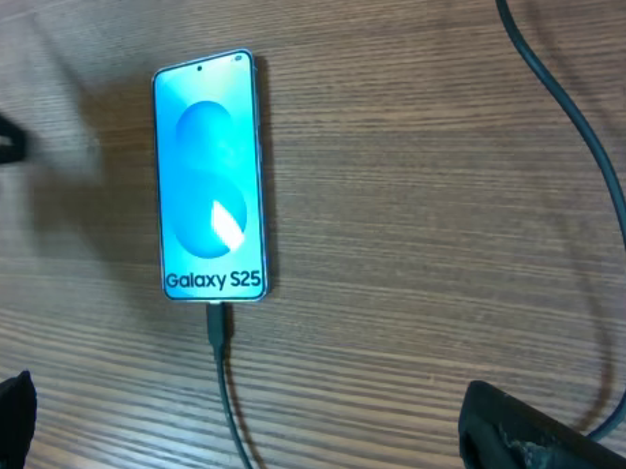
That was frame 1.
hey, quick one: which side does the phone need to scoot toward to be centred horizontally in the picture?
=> right
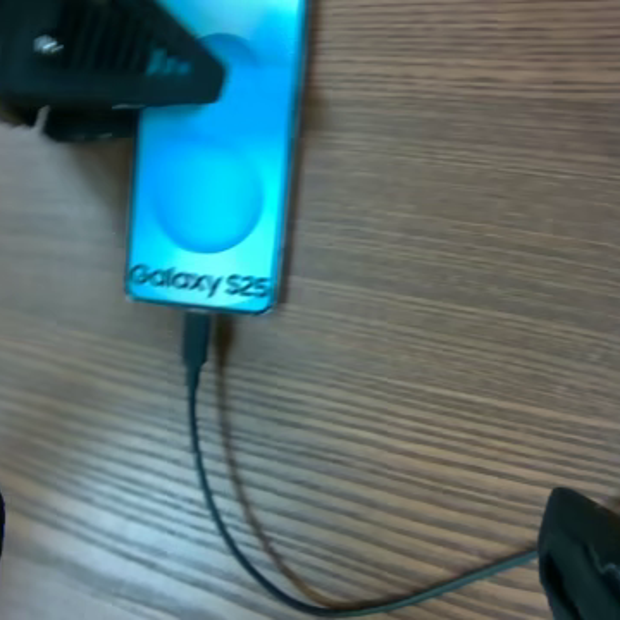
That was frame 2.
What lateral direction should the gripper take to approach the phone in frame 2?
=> left
